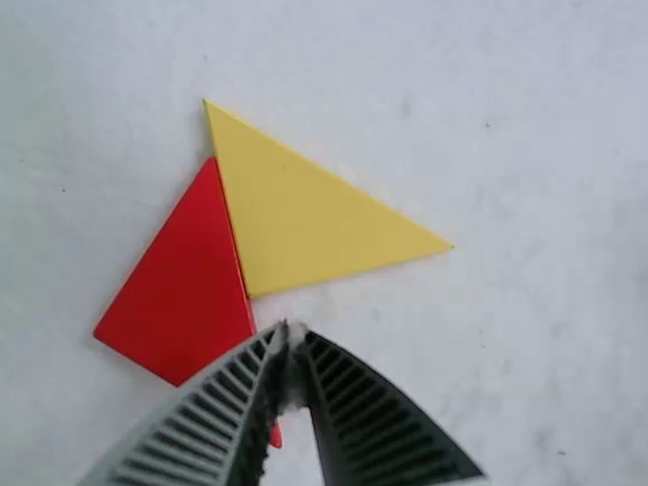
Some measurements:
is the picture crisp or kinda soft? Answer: a bit soft and grainy
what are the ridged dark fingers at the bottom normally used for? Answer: gripping and picking things up
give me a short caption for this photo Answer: red and yellow triangles on a white surface
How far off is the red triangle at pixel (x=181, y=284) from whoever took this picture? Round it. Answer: The red triangle at pixel (x=181, y=284) sits about 16 centimetres away.
